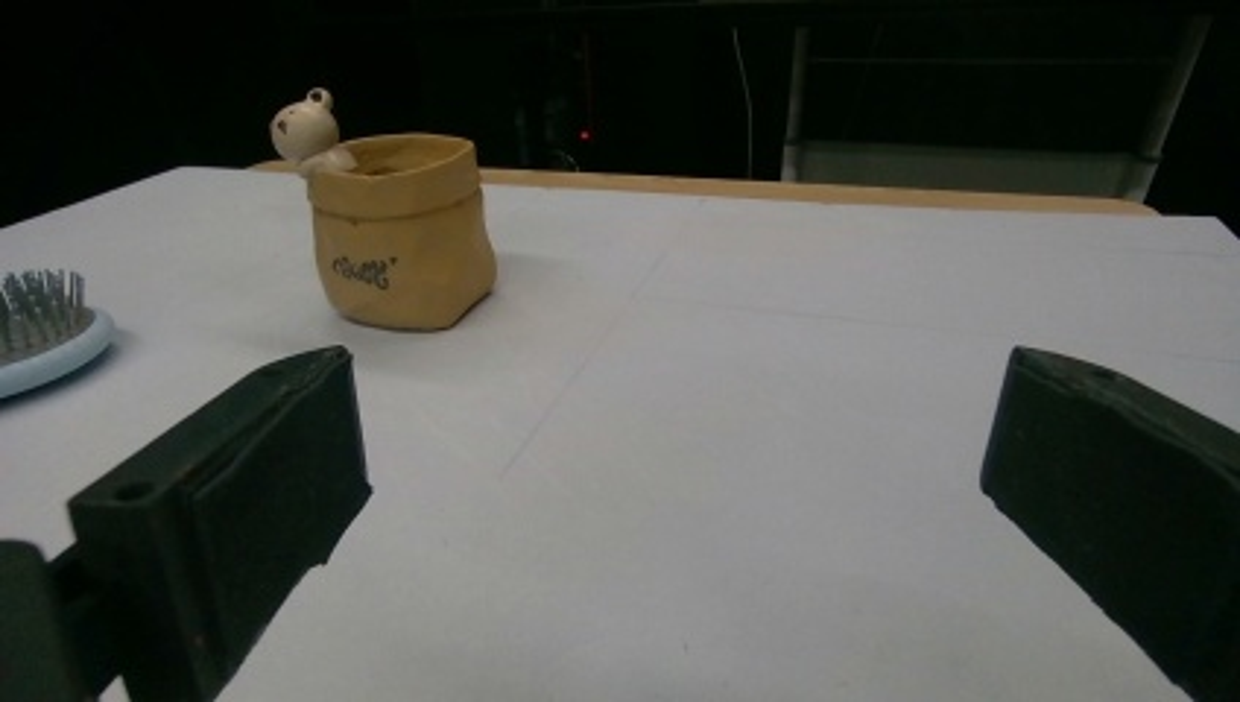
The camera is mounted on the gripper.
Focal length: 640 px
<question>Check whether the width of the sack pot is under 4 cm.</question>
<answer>No.</answer>
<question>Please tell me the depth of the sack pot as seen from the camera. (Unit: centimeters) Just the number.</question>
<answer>27.6</answer>
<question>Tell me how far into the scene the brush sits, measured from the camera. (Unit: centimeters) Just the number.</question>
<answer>28.1</answer>
